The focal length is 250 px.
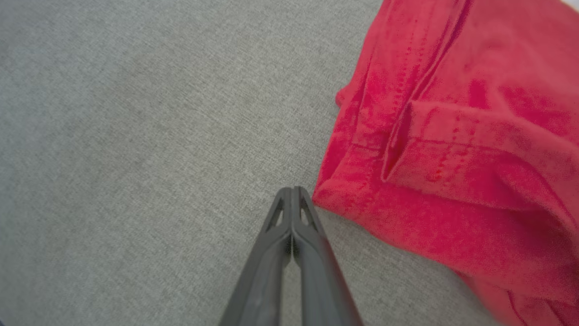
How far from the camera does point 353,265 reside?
11.0 cm

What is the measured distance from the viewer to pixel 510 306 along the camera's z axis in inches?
3.38

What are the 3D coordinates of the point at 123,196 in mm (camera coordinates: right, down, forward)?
(-90, 18, 132)

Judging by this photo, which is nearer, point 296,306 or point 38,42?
point 296,306

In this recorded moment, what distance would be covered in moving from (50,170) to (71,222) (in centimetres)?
3.6

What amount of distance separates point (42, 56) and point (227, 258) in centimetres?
19.0

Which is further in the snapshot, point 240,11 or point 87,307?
point 240,11

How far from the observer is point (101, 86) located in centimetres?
15.6

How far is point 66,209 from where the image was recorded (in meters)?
0.13

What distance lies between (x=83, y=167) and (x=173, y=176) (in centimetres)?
5.5

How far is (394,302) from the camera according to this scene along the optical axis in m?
0.10

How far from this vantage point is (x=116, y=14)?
0.582 ft

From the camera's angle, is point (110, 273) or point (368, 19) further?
point (368, 19)

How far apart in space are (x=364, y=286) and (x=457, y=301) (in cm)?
4.3

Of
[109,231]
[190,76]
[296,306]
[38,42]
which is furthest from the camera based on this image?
[38,42]

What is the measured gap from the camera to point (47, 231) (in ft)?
0.43

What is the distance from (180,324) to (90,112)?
5.23 inches

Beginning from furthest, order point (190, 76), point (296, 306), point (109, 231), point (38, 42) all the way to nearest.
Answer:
point (38, 42), point (190, 76), point (109, 231), point (296, 306)

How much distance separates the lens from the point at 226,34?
165 millimetres

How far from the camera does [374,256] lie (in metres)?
0.11

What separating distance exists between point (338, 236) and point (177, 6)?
185 millimetres

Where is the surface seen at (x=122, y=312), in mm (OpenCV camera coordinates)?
(-83, 73, 113)

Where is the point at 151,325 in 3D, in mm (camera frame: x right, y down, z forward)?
(-67, 78, 110)
